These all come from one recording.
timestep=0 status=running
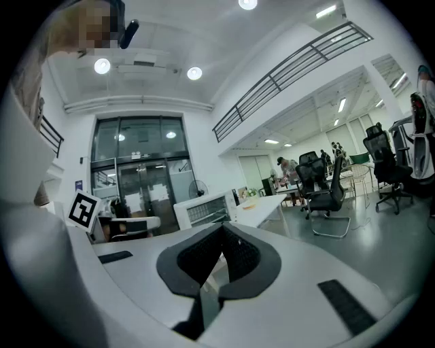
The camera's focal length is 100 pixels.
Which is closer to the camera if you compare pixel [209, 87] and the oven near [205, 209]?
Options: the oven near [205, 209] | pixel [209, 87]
the oven near [205, 209]
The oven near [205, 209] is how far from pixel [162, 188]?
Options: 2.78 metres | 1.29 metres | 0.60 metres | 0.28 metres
2.78 metres
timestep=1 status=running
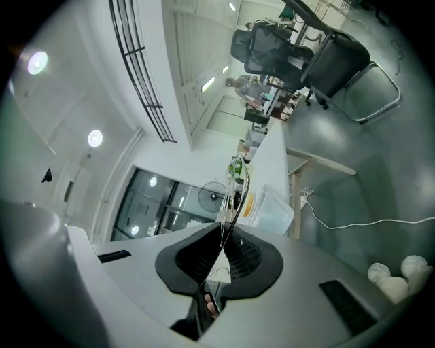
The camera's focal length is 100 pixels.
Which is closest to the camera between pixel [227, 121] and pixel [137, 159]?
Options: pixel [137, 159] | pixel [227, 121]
pixel [137, 159]
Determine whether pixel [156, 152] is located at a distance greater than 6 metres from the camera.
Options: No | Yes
No
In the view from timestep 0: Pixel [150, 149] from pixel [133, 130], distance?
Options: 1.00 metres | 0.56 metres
1.00 metres
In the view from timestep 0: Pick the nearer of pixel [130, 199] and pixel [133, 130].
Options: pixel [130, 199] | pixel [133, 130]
pixel [130, 199]
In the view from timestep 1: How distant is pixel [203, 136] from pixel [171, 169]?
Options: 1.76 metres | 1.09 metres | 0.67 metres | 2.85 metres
1.76 metres
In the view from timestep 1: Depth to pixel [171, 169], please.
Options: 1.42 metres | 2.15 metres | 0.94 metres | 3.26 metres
3.26 metres
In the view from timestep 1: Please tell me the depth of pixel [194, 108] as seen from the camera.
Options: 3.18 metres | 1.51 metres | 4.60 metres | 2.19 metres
3.18 metres
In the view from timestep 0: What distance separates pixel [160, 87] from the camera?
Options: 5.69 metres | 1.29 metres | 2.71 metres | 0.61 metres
2.71 metres
